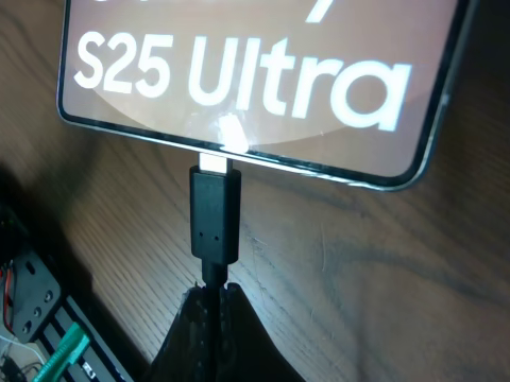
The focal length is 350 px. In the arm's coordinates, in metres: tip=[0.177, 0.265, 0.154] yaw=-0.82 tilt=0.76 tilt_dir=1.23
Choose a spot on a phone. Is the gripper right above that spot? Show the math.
Phone: at (183, 93)
Where the gripper would land: (299, 288)
Offset right in the image ≈ 0.009 m, after correcting for the viewing angle (in raw pixels, the point is left of the landing spot)
Offset up in the image ≈ 0.049 m
Image right, in the arm's axes = (cos(yaw), sin(yaw)) = (cos(-0.82), sin(-0.82)) = (0.682, -0.731)
Image up, in the arm's axes = (-sin(yaw), cos(yaw)) = (0.731, 0.682)
Move = offset right × image right + offset up × image up = 0.009 × (0.682, -0.731) + 0.049 × (0.731, 0.682) = (0.042, 0.027) m
Goal = tip + move = (0.177, 0.265) + (0.042, 0.027) = (0.219, 0.292) m
Length of the move = √(0.042² + 0.027²) = 0.050 m
Lined up (within 0.02 m)? 0.050 ≥ 0.02, so no
